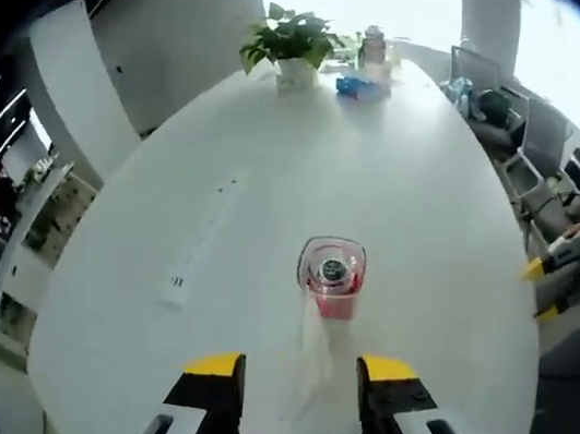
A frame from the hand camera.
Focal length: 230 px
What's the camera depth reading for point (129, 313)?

11.9 inches.

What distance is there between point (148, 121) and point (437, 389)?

136.0 inches.

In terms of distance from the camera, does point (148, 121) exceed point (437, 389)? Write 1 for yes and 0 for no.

1

